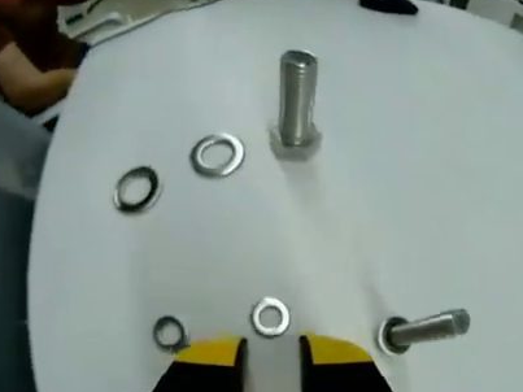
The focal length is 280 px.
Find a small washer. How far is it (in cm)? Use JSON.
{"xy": [269, 304], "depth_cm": 13.1}
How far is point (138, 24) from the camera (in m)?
0.31
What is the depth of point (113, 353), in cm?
11.9
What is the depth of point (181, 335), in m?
0.12
